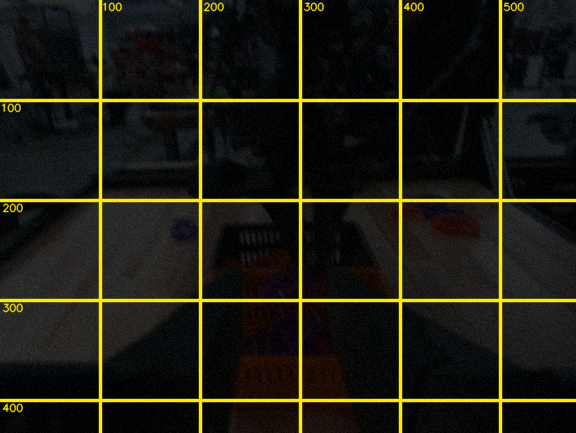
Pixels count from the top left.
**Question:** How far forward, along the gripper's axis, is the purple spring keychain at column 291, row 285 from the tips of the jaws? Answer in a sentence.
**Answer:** The approach depth from the fingertips to the purple spring keychain at column 291, row 285 is about 18.1 centimeters.

